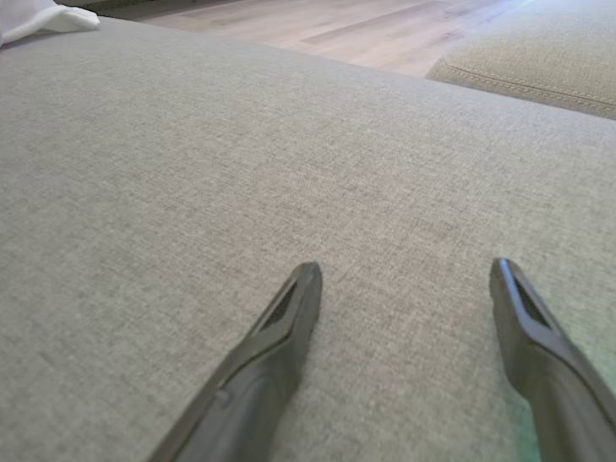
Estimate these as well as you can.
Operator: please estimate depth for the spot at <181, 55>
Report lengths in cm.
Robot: 29cm.
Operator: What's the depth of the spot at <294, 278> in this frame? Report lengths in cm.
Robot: Somewhere near 10cm.
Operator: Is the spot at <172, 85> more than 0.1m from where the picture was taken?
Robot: Yes
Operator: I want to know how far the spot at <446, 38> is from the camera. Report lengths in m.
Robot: 1.77m.
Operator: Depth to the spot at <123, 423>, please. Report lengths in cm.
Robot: That's 9cm.
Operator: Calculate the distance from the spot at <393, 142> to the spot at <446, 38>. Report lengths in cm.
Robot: Around 188cm, point to point.
